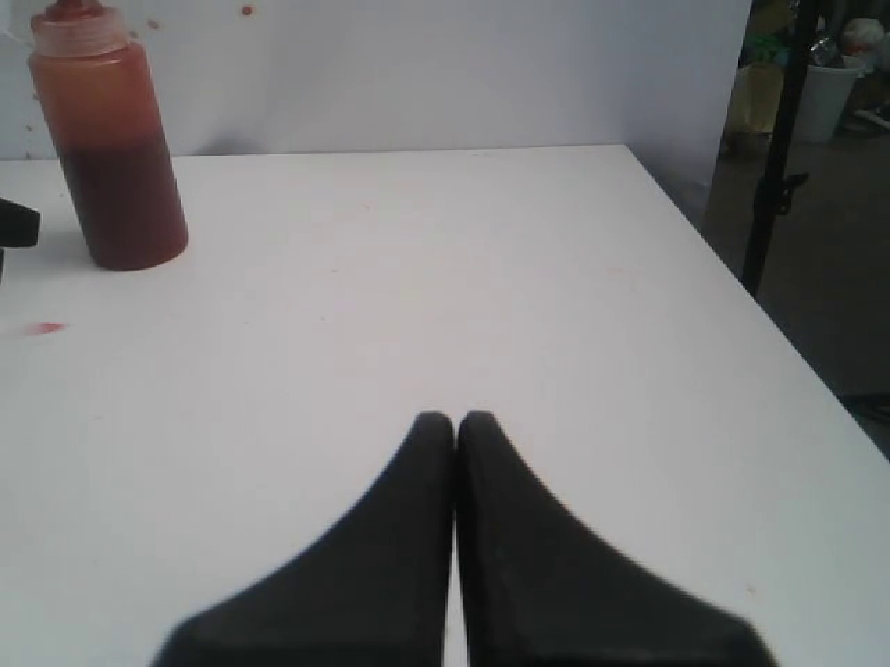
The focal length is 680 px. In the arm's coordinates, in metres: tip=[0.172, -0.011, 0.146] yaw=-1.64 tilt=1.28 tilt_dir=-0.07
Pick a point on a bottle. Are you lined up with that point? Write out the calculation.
Bottle: at (91, 75)
Going straight down, the gripper lands: below the picture
Error right in the picture ≈ -0.219 m
Error up in the picture ≈ 0.356 m
Picture right, in the arm's axes = (cos(yaw), sin(yaw)) = (cos(-1.64), sin(-1.64)) = (-0.069, -0.998)
Picture up, in the arm's axes = (-sin(yaw), cos(yaw)) = (0.998, -0.069)
Move = error right · picture right + error up · picture up = -0.219 · (-0.069, -0.998) + 0.356 · (0.998, -0.069) = (0.370, 0.194) m
Target = tip + move = (0.172, -0.011) + (0.370, 0.194) = (0.542, 0.183) m
Length of the move = √(0.370² + 0.194²) = 0.418 m
Lined up (within 0.02 m)? 0.418 ≥ 0.02, so no
